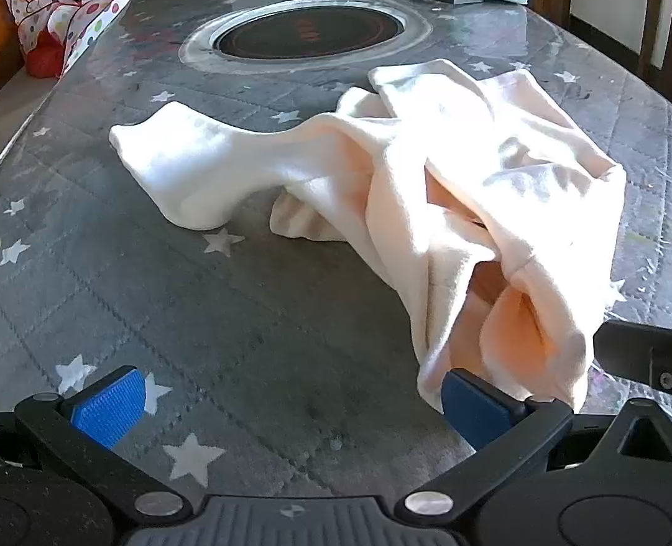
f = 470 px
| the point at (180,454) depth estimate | 17.1 centimetres |
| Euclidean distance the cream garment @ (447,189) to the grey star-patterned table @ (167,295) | 14.9 centimetres |
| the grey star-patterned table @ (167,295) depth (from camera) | 23.1 centimetres |
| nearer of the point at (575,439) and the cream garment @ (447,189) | the point at (575,439) |
